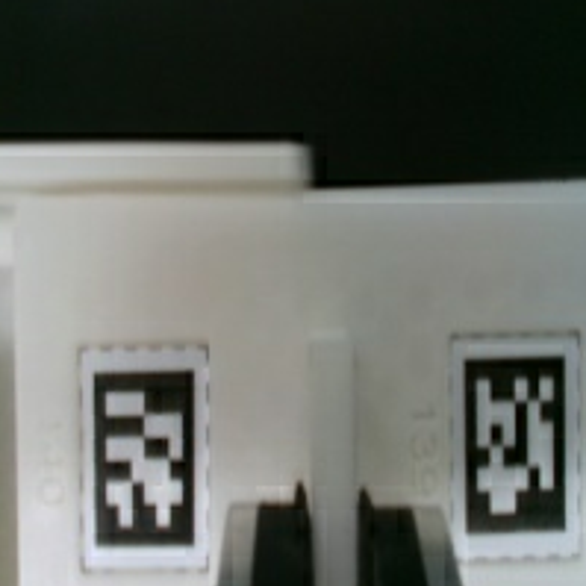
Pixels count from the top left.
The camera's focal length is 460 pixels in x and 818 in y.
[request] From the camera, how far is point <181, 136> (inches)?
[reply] 6.1 in.
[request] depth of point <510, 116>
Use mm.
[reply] 147 mm.
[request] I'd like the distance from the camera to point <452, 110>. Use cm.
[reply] 14.8 cm.
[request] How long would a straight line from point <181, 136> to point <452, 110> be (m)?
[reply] 0.088 m.
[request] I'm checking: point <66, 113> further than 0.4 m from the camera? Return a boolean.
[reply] False
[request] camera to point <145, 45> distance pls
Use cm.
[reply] 15.3 cm.
